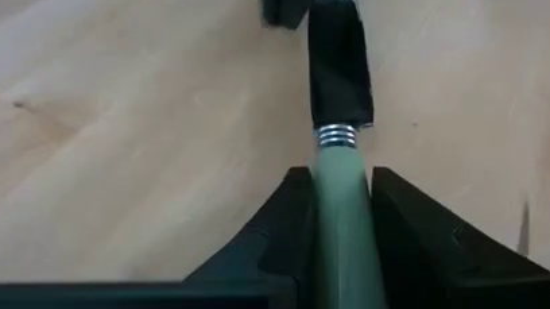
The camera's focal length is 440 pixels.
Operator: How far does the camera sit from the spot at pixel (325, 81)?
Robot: 12.5 centimeters
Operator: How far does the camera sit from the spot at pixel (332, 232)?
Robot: 9.0 centimeters
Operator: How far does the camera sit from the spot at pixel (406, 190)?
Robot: 9.0 centimeters
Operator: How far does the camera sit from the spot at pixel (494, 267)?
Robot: 6.1 centimeters
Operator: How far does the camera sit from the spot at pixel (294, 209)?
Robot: 8.1 centimeters
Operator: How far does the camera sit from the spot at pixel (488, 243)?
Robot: 6.8 centimeters
